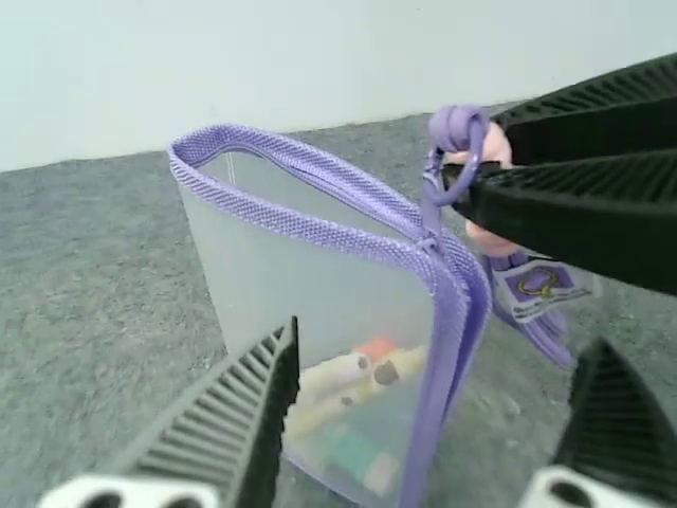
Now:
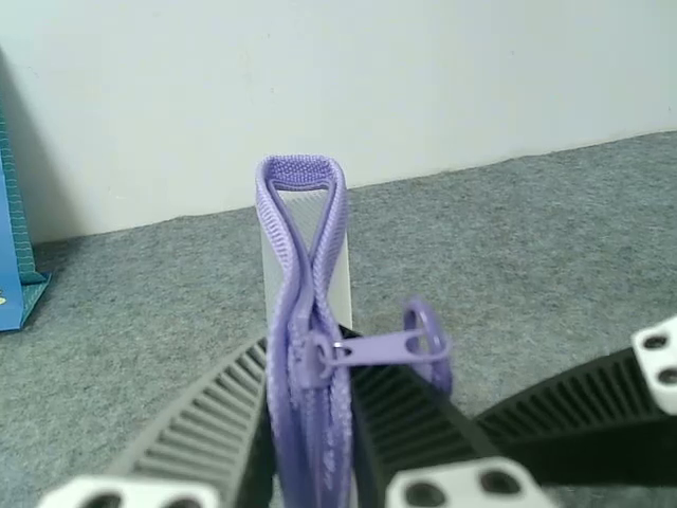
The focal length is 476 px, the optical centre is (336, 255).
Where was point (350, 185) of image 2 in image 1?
[255, 134]
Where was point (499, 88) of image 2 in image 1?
[404, 43]
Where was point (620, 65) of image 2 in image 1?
[514, 29]
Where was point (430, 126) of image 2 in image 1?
[336, 77]
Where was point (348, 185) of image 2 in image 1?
[252, 134]
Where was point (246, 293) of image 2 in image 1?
[146, 248]
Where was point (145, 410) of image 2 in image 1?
[38, 374]
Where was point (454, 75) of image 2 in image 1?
[361, 26]
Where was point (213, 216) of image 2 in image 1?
[103, 161]
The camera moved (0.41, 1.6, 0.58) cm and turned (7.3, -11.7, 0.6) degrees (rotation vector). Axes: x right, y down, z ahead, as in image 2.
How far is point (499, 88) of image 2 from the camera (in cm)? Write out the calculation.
Match in image 1: (404, 43)
Lens distortion: small
With the camera's turn undone = (404, 43) rotated by (-7.3, 11.7, -0.6) degrees = (500, 103)
Parallax in y = 103 - 88 = 15 px
Pixels from centre = 103 - 255 = -152 px
Depth = (focal length * move down - pixels from centre * move ahead) / parallax = (476 * 1.6 - (-152) * 0.58) / 15 = (761.6 - (-88.16)) / 15 = 849.76 / 15 = 56.7 cm
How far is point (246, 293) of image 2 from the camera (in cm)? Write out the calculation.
Match in image 1: (146, 248)
Lens distortion: small
With the camera's turn undone = (146, 248) rotated by (-7.3, 11.7, -0.6) degrees = (251, 309)
Parallax in y = 309 - 293 = 16 px
Pixels from centre = 309 - 255 = 54 px
Depth = (focal length * move down - pixels from centre * move ahead) / parallax = (476 * 1.6 - 54 * 0.58) / 16 = (761.6 - 31.32) / 16 = 730.28 / 16 = 45.6 cm
